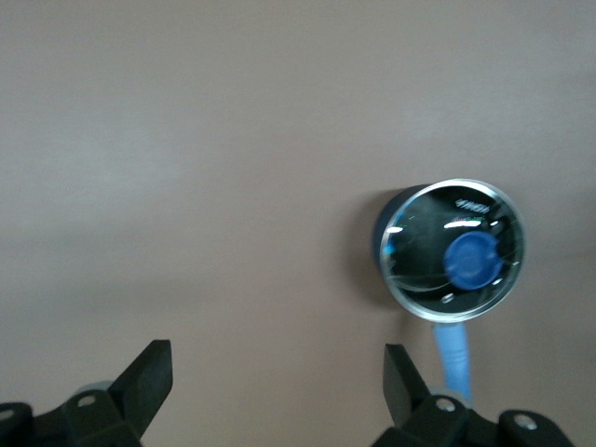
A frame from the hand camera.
1. Say which is more distant from the camera: the lidded pot at pixel (452, 250) or the spot at (107, 242).
The spot at (107, 242)
2. Between the spot at (166, 22) and the spot at (196, 424), which is nearer the lens?
The spot at (166, 22)
3. Please determine how far apart the spot at (283, 75) and the lidded pot at pixel (452, 250) are.
31 cm
4. Give me the direct distance from the spot at (180, 311) to the spot at (202, 332).
4 cm
5. Quick one: depth of the spot at (202, 332)?
52 cm
6. From where this photo was taken, how far away is the spot at (508, 26)?
48 cm
7. What's the distance from my viewpoint to the spot at (283, 75)?
48 cm
